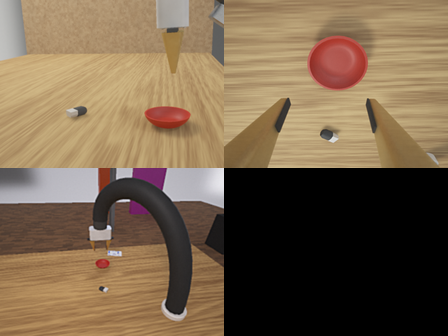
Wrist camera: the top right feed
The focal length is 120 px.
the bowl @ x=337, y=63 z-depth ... 18 centimeters
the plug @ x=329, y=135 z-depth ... 27 centimeters
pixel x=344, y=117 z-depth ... 26 centimeters
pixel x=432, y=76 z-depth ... 20 centimeters
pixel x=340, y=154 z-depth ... 35 centimeters
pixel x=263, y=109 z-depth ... 24 centimeters
